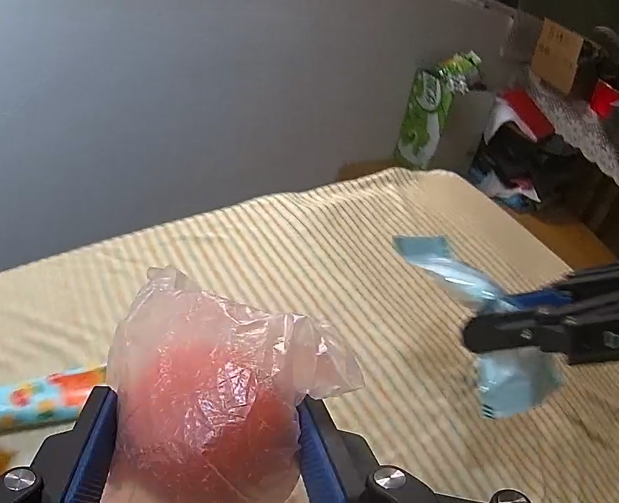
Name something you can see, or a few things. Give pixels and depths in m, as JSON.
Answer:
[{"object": "cream striped bed", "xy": [353, 268], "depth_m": 0.360}]

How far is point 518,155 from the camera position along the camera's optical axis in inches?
38.00

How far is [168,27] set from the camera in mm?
532

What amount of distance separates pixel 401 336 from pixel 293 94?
559mm

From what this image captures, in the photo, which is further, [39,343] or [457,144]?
[457,144]

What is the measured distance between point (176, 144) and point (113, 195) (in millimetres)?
133

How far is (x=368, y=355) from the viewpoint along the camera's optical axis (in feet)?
0.984

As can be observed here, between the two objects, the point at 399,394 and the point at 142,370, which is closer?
the point at 142,370

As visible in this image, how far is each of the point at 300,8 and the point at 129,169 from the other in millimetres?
394

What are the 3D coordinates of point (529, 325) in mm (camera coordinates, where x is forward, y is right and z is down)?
(189, 110, 33)

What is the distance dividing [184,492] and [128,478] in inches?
0.71

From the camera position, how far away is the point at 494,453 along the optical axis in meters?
0.262

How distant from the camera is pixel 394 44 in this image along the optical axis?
81.2 centimetres

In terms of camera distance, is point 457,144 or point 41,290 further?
point 457,144

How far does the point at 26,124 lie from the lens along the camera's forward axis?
48.4 centimetres

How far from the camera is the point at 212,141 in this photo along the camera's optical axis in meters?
0.708

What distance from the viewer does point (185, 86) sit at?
0.611m

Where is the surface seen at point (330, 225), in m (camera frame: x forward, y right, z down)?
(0.393, 0.019, -0.024)
